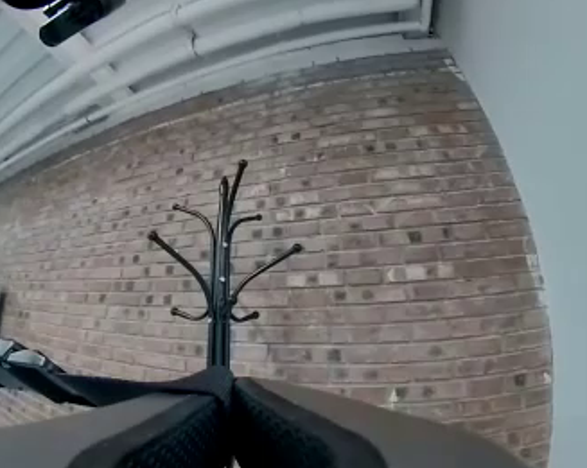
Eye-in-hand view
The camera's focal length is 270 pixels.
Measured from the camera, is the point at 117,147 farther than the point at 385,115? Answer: Yes
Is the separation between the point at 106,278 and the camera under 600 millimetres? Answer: No
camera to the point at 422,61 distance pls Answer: 1153 millimetres
